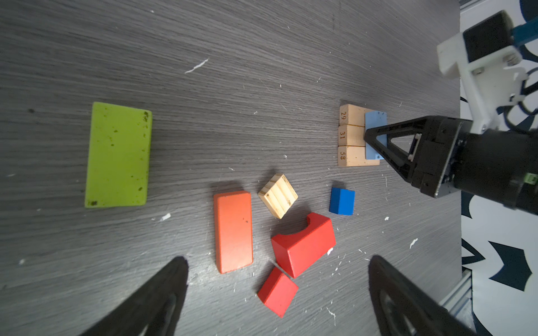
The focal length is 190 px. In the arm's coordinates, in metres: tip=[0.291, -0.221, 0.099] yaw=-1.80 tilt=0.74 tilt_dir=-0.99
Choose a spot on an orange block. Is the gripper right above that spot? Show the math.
Orange block: at (232, 231)
Where the gripper would land: (227, 230)
Error right in the image: about 0.006 m
Error up in the image: about -0.002 m
Image right, in the arm's axes = (cos(yaw), sin(yaw)) = (cos(-1.80), sin(-1.80)) = (-0.227, -0.974)
Image up, in the arm's axes = (-sin(yaw), cos(yaw)) = (0.974, -0.227)
Move = error right * image right + error up * image up = 0.006 * (-0.227, -0.974) + (-0.002) * (0.974, -0.227) = (-0.003, -0.005) m
Goal = tip + move = (0.291, -0.221) + (-0.003, -0.005) = (0.288, -0.226) m
Length of the move = sqrt((-0.003)^2 + (-0.005)^2) = 0.006 m
Lined up (within 0.02 m)? 0.006 < 0.02, so yes
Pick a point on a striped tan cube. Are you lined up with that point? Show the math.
Striped tan cube: at (278, 195)
Where the gripper would land: (227, 230)
Error right in the image: about 0.051 m
Error up in the image: about 0.023 m
Image right, in the arm's axes = (cos(yaw), sin(yaw)) = (cos(-1.80), sin(-1.80)) = (-0.227, -0.974)
Image up, in the arm's axes = (-sin(yaw), cos(yaw)) = (0.974, -0.227)
Move = error right * image right + error up * image up = 0.051 * (-0.227, -0.974) + 0.023 * (0.974, -0.227) = (0.011, -0.055) m
Goal = tip + move = (0.291, -0.221) + (0.011, -0.055) = (0.302, -0.276) m
Length of the move = sqrt(0.011^2 + (-0.055)^2) = 0.056 m
Lined up (within 0.02 m)? 0.056 >= 0.02, so no
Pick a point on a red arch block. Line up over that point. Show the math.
Red arch block: at (304, 244)
Where the gripper would land: (227, 230)
Error right in the image: about 0.072 m
Error up in the image: about -0.021 m
Image right, in the arm's axes = (cos(yaw), sin(yaw)) = (cos(-1.80), sin(-1.80)) = (-0.227, -0.974)
Image up, in the arm's axes = (-sin(yaw), cos(yaw)) = (0.974, -0.227)
Move = error right * image right + error up * image up = 0.072 * (-0.227, -0.974) + (-0.021) * (0.974, -0.227) = (-0.037, -0.065) m
Goal = tip + move = (0.291, -0.221) + (-0.037, -0.065) = (0.254, -0.286) m
Length of the move = sqrt((-0.037)^2 + (-0.065)^2) = 0.075 m
Lined up to begin with (within 0.02 m)? 0.075 >= 0.02, so no
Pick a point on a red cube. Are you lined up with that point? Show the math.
Red cube: at (278, 290)
Where the gripper would land: (227, 230)
Error right in the image: about 0.053 m
Error up in the image: about -0.063 m
Image right, in the arm's axes = (cos(yaw), sin(yaw)) = (cos(-1.80), sin(-1.80)) = (-0.227, -0.974)
Image up, in the arm's axes = (-sin(yaw), cos(yaw)) = (0.974, -0.227)
Move = error right * image right + error up * image up = 0.053 * (-0.227, -0.974) + (-0.063) * (0.974, -0.227) = (-0.073, -0.037) m
Goal = tip + move = (0.291, -0.221) + (-0.073, -0.037) = (0.218, -0.258) m
Length of the move = sqrt((-0.073)^2 + (-0.037)^2) = 0.082 m
Lined up (within 0.02 m)? 0.082 >= 0.02, so no
